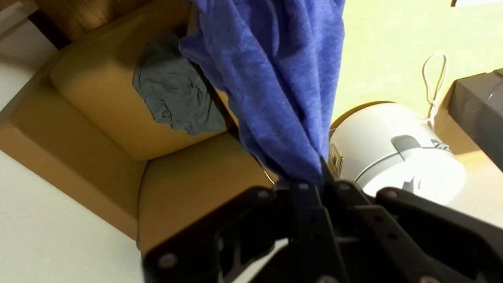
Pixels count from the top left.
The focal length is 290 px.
The span of the grey cloth near (168, 83) along its longest direction is 36.7 centimetres.
